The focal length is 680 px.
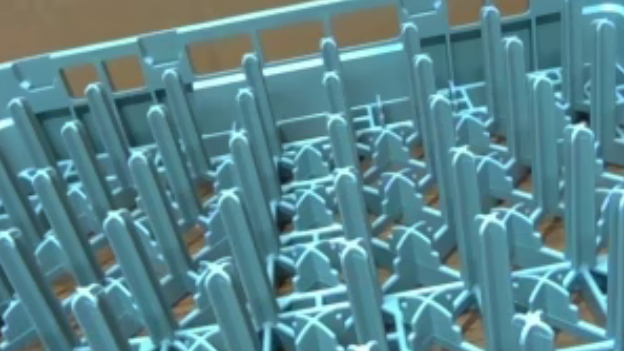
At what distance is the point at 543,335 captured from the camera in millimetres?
202

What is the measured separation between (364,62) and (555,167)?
0.167m

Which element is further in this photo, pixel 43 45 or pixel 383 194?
pixel 43 45

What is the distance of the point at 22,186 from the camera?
48.6 centimetres

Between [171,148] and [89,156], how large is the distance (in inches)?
2.12

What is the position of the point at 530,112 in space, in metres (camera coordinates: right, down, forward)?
(0.135, -0.039, 0.416)

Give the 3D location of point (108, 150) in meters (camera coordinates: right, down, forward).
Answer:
(-0.146, -0.018, 0.493)

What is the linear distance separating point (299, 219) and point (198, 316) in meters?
0.088

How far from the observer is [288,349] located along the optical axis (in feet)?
1.113

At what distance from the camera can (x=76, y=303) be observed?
10.47 inches

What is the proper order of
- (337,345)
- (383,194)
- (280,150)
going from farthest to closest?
1. (280,150)
2. (383,194)
3. (337,345)

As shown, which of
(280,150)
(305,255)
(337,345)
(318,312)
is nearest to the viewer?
(337,345)

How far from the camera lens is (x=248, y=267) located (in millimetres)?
330

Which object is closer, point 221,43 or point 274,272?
point 274,272

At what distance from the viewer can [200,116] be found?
1.662ft

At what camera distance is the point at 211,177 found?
50.1 cm

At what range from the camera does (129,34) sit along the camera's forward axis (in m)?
0.611

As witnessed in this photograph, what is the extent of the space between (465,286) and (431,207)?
9.5 centimetres

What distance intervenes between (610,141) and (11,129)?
0.417 metres

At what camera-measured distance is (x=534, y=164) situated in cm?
38.8

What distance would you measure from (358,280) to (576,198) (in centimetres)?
11.5

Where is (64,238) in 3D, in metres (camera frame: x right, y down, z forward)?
(-0.136, 0.034, 0.382)

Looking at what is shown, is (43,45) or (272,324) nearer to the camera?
(272,324)
